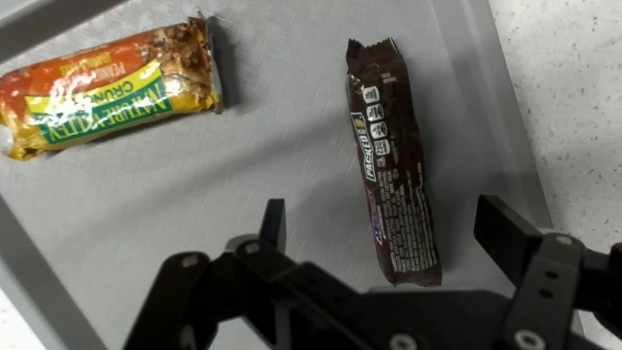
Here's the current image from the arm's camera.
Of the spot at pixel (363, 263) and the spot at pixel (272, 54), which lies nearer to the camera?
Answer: the spot at pixel (272, 54)
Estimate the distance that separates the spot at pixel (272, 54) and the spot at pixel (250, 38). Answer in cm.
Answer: 1.4 centimeters
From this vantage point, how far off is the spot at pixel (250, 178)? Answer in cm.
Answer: 20.7 centimeters
